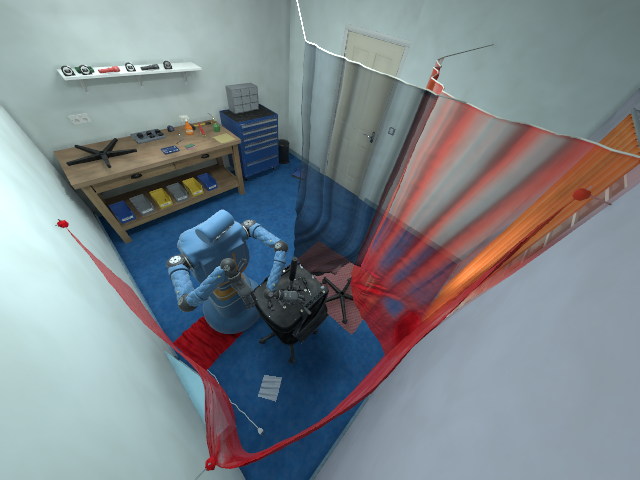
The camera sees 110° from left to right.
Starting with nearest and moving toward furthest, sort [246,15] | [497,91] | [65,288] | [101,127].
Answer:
[65,288]
[497,91]
[101,127]
[246,15]

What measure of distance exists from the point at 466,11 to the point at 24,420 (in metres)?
3.306

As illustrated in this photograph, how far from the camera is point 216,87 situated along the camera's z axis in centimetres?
298.2

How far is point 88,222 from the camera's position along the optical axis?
218.1 cm

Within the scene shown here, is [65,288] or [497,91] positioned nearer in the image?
[65,288]

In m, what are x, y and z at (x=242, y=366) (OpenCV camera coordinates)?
(-0.692, 1.130, 2.003)

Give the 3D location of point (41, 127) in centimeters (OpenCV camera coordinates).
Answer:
(-264.9, -107.0, 213.4)

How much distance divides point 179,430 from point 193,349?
109.3 cm

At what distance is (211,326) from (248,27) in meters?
3.585

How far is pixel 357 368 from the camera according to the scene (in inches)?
82.97

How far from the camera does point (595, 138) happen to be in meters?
1.592

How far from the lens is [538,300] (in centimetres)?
72.5

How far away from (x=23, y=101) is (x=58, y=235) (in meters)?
1.866

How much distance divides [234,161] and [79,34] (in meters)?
1.635

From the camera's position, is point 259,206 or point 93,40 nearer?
point 93,40

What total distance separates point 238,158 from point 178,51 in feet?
4.040

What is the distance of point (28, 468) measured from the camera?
379 millimetres

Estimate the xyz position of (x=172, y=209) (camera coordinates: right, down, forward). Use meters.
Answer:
(-1.886, -0.390, 2.869)

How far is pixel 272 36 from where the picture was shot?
3101 millimetres

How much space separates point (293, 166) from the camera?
13.896 ft

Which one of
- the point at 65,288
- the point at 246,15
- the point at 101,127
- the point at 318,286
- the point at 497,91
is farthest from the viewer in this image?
the point at 246,15

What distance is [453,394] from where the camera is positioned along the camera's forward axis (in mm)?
761

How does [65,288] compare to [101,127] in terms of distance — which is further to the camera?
[101,127]
